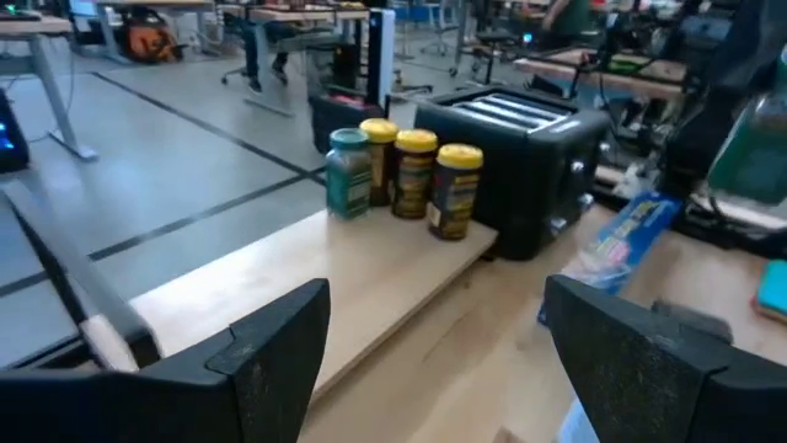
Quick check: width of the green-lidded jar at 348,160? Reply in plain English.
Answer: 5.4 centimetres or so.
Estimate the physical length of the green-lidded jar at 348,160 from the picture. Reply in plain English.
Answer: Roughly 11.1 centimetres at its longest.
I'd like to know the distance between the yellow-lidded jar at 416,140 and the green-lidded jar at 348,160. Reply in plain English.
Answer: About 8.3 centimetres, straight-line.
